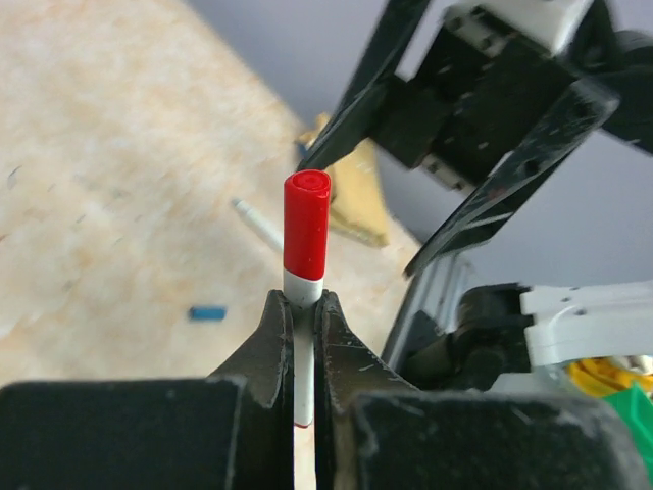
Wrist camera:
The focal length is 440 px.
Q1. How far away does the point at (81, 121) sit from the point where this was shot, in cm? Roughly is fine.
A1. 41cm.

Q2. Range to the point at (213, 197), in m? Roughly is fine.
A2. 0.47m.

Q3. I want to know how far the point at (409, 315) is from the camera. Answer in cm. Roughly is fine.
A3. 57cm.

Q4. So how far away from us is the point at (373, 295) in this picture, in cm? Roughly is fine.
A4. 56cm.

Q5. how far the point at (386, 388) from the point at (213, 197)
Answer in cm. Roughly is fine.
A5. 42cm.

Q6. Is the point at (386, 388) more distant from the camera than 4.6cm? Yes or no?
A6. Yes.

